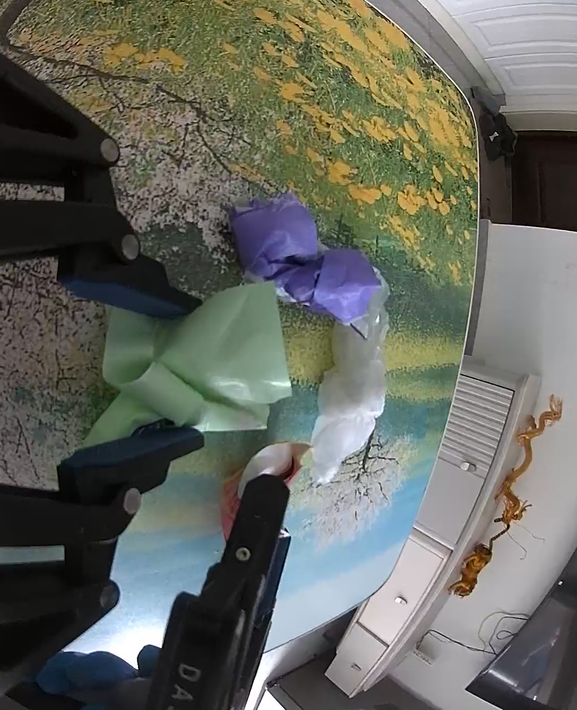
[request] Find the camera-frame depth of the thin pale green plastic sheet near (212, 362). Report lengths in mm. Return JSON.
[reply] {"answer_mm": 104}
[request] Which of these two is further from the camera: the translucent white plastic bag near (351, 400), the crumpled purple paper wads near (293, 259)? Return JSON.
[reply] {"answer": "translucent white plastic bag"}
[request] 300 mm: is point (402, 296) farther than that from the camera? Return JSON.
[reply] {"answer": false}
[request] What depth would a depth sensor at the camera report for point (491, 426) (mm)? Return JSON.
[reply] {"answer_mm": 875}
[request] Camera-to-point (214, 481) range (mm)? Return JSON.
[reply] {"answer_mm": 157}
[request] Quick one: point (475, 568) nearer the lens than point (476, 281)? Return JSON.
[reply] {"answer": true}
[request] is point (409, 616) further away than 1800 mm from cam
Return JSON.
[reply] {"answer": false}
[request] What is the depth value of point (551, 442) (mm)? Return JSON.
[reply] {"answer_mm": 909}
